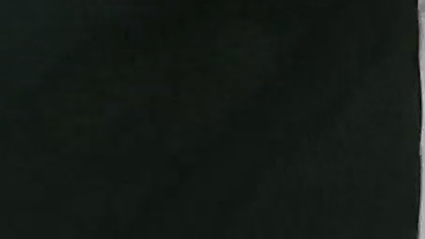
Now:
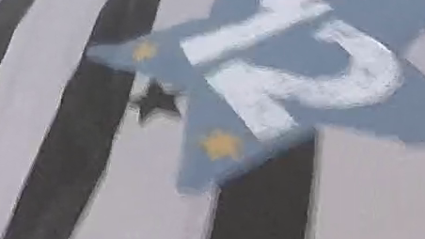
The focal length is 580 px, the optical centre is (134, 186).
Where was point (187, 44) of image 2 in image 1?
out of view
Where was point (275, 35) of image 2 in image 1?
out of view
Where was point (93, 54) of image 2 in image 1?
out of view
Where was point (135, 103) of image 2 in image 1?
out of view
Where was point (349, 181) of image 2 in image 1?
out of view
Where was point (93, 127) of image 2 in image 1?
out of view
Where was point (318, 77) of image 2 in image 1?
out of view
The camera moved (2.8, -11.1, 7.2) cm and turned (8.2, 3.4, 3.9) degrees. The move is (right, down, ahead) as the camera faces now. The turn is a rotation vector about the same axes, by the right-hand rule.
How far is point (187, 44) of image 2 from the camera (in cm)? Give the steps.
Match in image 1: out of view, so can't triangulate
Depth by eye ≈ 31.7 cm
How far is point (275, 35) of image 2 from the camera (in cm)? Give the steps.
Match in image 1: out of view, so can't triangulate
Depth by eye ≈ 29.9 cm
